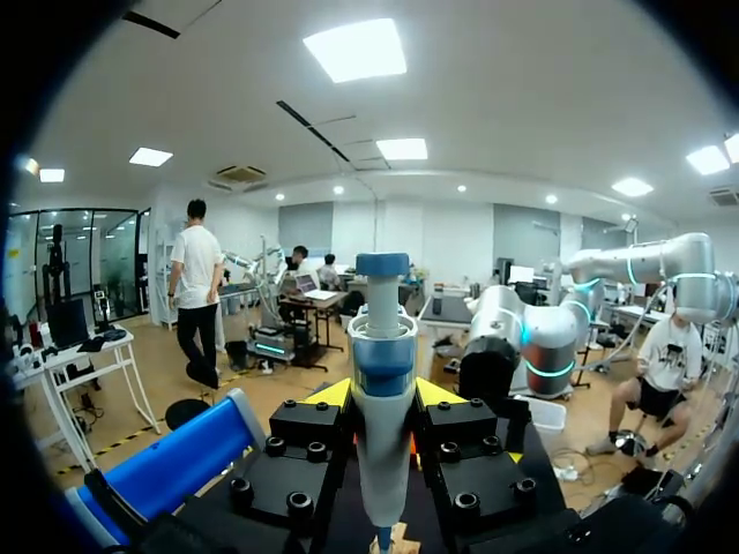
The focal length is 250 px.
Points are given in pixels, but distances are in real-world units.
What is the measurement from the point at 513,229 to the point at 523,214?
45.6 centimetres

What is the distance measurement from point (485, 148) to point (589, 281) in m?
2.752

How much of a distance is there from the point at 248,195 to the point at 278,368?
3688 millimetres

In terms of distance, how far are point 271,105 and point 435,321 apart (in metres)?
2.393

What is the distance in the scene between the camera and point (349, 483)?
37.7 cm

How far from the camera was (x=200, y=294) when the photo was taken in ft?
5.167

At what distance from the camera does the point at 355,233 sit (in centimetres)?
552.3

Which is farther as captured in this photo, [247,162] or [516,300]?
[247,162]

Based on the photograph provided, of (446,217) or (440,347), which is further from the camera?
(446,217)

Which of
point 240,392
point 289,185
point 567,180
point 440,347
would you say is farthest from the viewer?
point 289,185

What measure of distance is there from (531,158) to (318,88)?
2.709 meters

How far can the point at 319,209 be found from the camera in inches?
221.94

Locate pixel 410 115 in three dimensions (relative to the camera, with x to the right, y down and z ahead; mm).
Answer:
(292, -1713, 1988)

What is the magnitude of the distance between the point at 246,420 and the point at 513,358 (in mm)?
337

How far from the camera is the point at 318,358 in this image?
8.899 ft

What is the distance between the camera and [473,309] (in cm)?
201.9

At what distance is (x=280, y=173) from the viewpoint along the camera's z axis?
3.602 metres

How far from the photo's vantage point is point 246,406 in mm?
253

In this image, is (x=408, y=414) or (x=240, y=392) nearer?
(x=408, y=414)

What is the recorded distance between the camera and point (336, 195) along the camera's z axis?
5008 mm

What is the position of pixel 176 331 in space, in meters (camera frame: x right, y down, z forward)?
(-3.342, 0.711, 2.919)

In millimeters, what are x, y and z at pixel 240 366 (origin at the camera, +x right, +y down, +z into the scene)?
(-1476, 824, 2188)

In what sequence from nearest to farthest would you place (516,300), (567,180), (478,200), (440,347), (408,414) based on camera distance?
(408,414), (516,300), (440,347), (567,180), (478,200)
